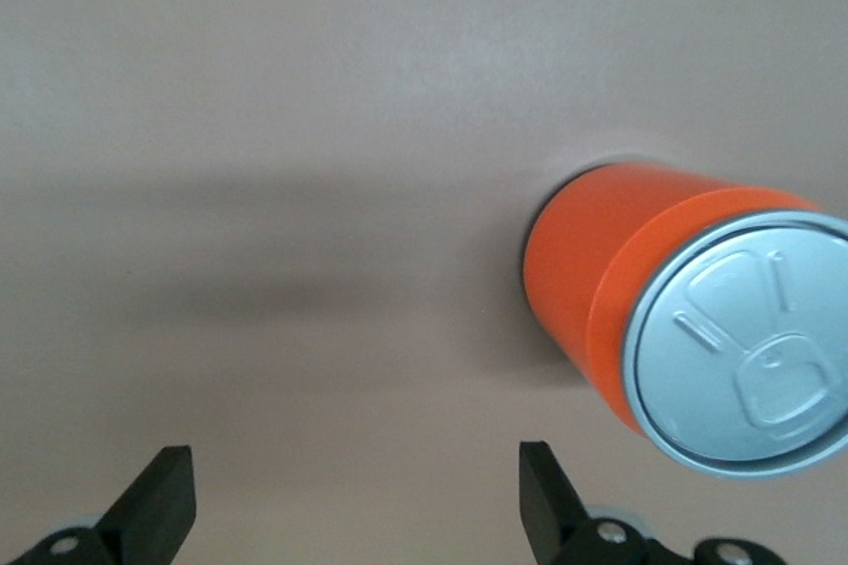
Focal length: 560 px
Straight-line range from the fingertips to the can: 23 centimeters.
